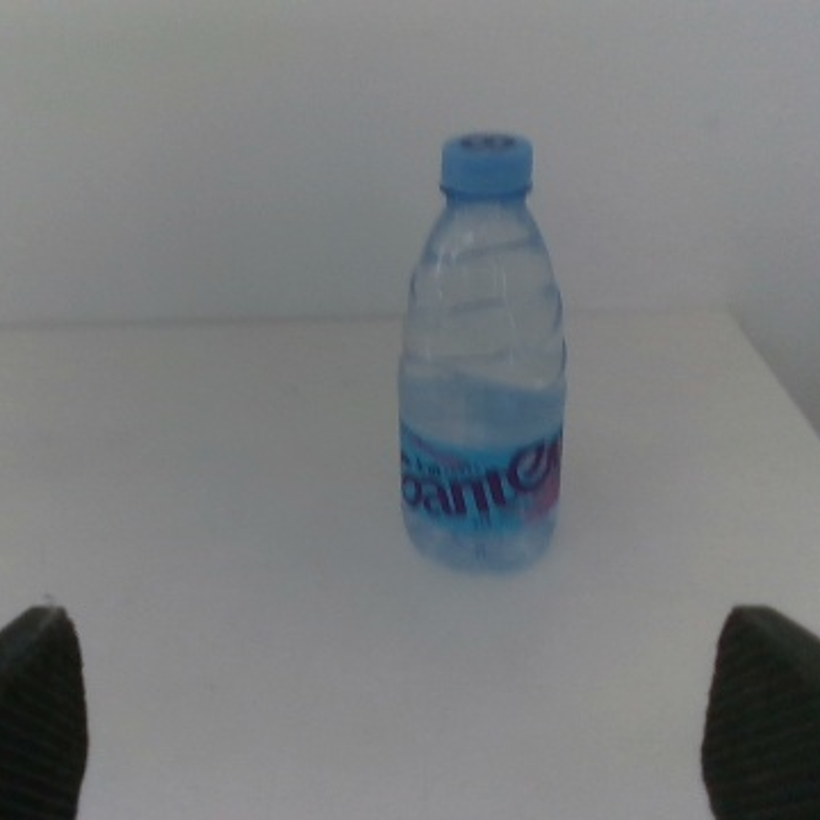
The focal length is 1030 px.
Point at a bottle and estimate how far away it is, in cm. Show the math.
Position in the image: (481, 367)
Edge pixels: (482, 135), (482, 570)
Apparent size = 570 - 135 = 435 px
Actual size ≈ 16.7 cm
Depth = focal length * actual size / apparent size = 1030 * 16.7 / 435 = 39.5 cm
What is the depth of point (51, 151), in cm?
59.5
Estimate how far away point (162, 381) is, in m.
0.579
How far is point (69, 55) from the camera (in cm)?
56.8
